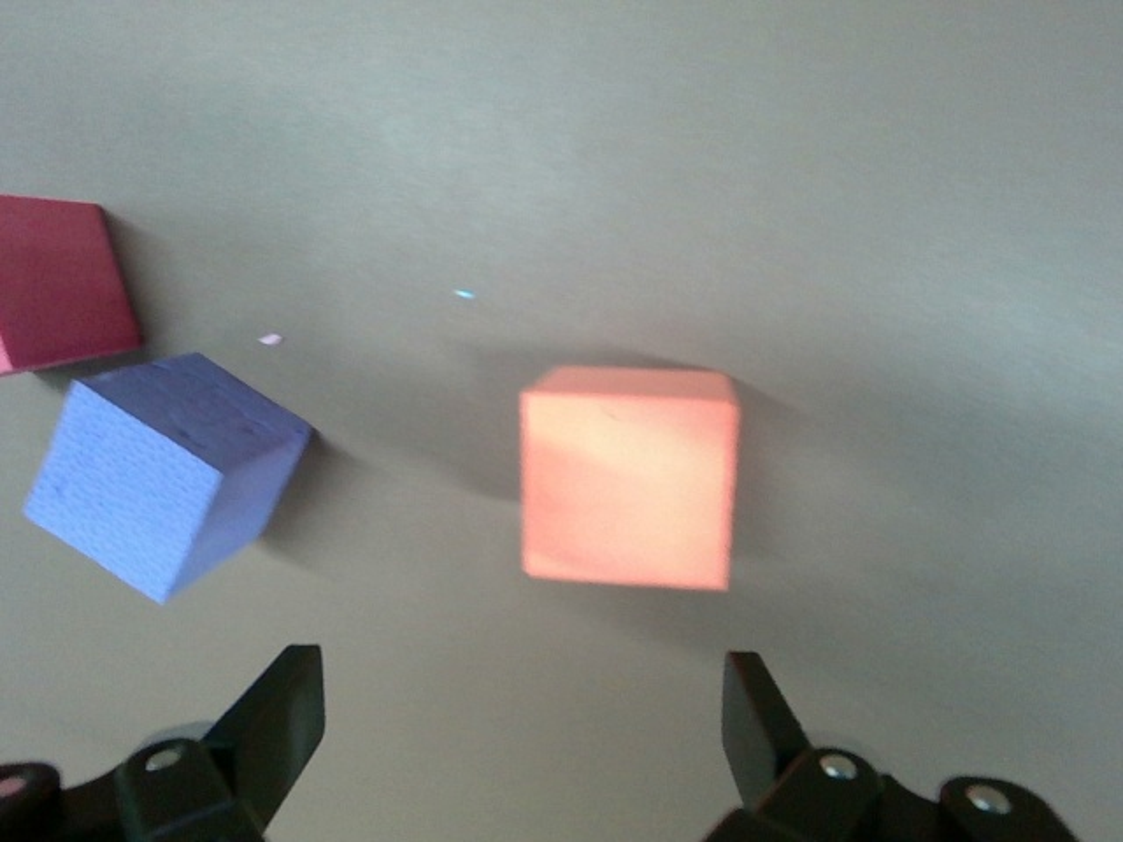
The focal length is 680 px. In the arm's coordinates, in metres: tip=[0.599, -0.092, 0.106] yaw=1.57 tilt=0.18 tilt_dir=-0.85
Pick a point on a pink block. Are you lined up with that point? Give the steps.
Pink block: at (64, 302)
Where the gripper would land: (557, 590)
Error right in the image ≈ -0.187 m
Error up in the image ≈ 0.093 m
Image right, in the arm's axes = (cos(yaw), sin(yaw)) = (cos(1.57), sin(1.57)) = (0.001, 1.000)
Image up, in the arm's axes = (-sin(yaw), cos(yaw)) = (-1.000, 0.001)
Move = error right * image right + error up * image up = -0.187 * (0.001, 1.000) + 0.093 * (-1.000, 0.001) = (-0.093, -0.187) m
Target = tip + move = (0.599, -0.092) + (-0.093, -0.187) = (0.506, -0.279) m
Distance to move = sqrt((-0.093)^2 + (-0.187)^2) = 0.209 m
Lined up (within 0.02 m)? 0.209 >= 0.02, so no
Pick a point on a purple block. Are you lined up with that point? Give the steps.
Purple block: at (169, 463)
Where the gripper would land: (557, 590)
Error right in the image ≈ -0.129 m
Error up in the image ≈ 0.040 m
Image right, in the arm's axes = (cos(yaw), sin(yaw)) = (cos(1.57), sin(1.57)) = (0.001, 1.000)
Image up, in the arm's axes = (-sin(yaw), cos(yaw)) = (-1.000, 0.001)
Move = error right * image right + error up * image up = -0.129 * (0.001, 1.000) + 0.040 * (-1.000, 0.001) = (-0.040, -0.129) m
Target = tip + move = (0.599, -0.092) + (-0.040, -0.129) = (0.559, -0.221) m
Distance to move = sqrt((-0.040)^2 + (-0.129)^2) = 0.135 m
Lined up (within 0.02 m)? 0.135 >= 0.02, so no
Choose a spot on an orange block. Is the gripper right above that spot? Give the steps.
Orange block: at (629, 448)
Where the gripper would land: (557, 590)
Error right in the image ≈ 0.023 m
Error up in the image ≈ 0.047 m
Image right, in the arm's axes = (cos(yaw), sin(yaw)) = (cos(1.57), sin(1.57)) = (0.001, 1.000)
Image up, in the arm's axes = (-sin(yaw), cos(yaw)) = (-1.000, 0.001)
Move = error right * image right + error up * image up = 0.023 * (0.001, 1.000) + 0.047 * (-1.000, 0.001) = (-0.047, 0.023) m
Target = tip + move = (0.599, -0.092) + (-0.047, 0.023) = (0.552, -0.069) m
Distance to move = sqrt((-0.047)^2 + 0.023^2) = 0.052 m
Lined up (within 0.02 m)? 0.052 >= 0.02, so no
